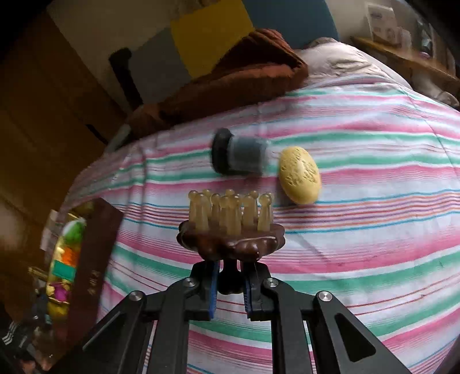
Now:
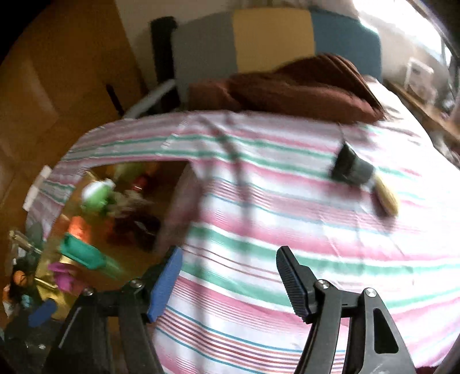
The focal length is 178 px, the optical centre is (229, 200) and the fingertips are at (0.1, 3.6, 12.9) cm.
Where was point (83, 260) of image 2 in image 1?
[70, 278]
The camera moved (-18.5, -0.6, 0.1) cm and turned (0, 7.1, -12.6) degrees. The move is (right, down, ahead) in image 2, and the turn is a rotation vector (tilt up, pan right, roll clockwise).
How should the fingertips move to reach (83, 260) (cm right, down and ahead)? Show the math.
Same point in image 1: (70, 278)
Lens distortion: too large to triangulate
Estimated depth ≈ 17.5 cm
Right of the camera ≈ -20.4 cm
Down from the camera ≈ 8.3 cm
Offset = (right, down, depth) - fingertips = (-20.4, 8.3, 17.5) - (0.1, 3.6, 12.9) = (-20.5, 4.7, 4.6) cm
Would closing now pinch that exact spot? no
